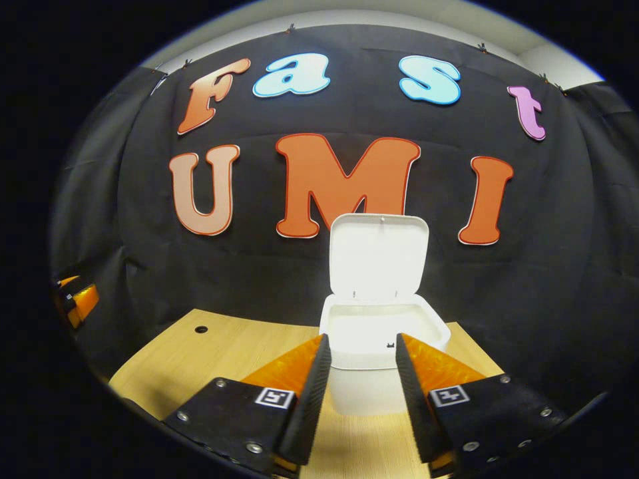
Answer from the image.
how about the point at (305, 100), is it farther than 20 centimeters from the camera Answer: yes
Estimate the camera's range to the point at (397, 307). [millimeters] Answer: 392 millimeters
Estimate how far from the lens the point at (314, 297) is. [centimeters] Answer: 62.3 centimeters
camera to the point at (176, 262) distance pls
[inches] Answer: 24.8 inches
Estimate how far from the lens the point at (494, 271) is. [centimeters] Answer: 51.8 centimeters
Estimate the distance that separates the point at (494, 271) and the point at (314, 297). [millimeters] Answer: 601 millimeters
